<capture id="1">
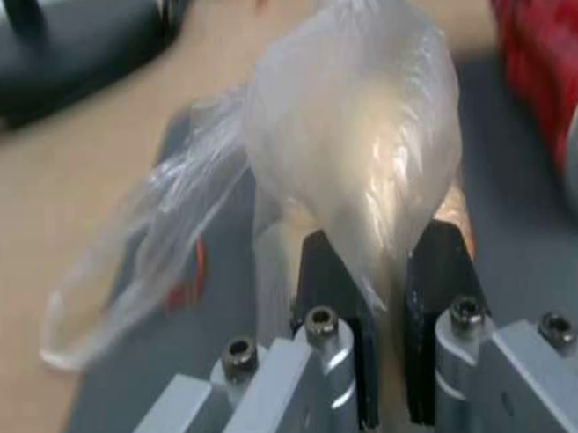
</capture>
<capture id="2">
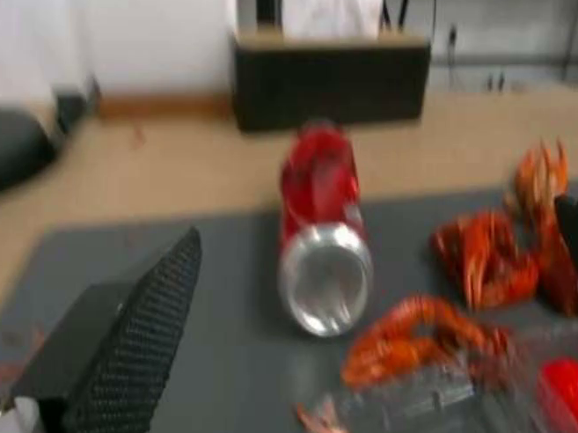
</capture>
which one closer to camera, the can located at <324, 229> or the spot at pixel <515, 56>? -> The can located at <324, 229>.
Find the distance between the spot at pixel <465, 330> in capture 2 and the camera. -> 223 millimeters.
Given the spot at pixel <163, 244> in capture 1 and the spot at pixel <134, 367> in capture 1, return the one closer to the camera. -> The spot at pixel <134, 367> in capture 1.
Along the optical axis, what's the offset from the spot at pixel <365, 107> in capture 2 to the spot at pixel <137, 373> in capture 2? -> -397 millimeters.
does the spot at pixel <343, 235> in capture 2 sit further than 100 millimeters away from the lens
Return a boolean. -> True
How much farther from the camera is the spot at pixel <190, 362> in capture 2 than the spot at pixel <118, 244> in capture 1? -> 58 millimeters.
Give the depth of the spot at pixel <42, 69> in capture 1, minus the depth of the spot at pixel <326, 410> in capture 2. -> 77 millimeters.
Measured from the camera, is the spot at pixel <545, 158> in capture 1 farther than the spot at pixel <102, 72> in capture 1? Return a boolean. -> False
